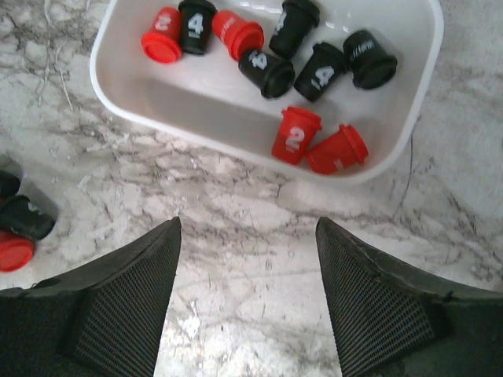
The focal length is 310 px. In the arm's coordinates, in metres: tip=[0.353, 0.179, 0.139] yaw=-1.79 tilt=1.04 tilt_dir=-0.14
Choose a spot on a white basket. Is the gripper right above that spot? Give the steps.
White basket: at (198, 98)
Going straight down, the gripper lands at: (267, 232)
Gap right in the picture ≈ -0.064 m
Gap up in the picture ≈ 0.124 m
Picture right, in the arm's axes = (cos(yaw), sin(yaw)) = (cos(-1.79), sin(-1.79)) = (-0.217, -0.976)
Picture up, in the arm's axes = (-sin(yaw), cos(yaw)) = (0.976, -0.217)
Move = gap right × picture right + gap up × picture up = -0.064 × (-0.217, -0.976) + 0.124 × (0.976, -0.217) = (0.135, 0.036) m
Target = tip + move = (0.353, 0.179) + (0.135, 0.036) = (0.488, 0.215) m
Distance to move = √(0.135² + 0.036²) = 0.140 m
Lined up (within 0.02 m)? 0.140 ≥ 0.02, so no
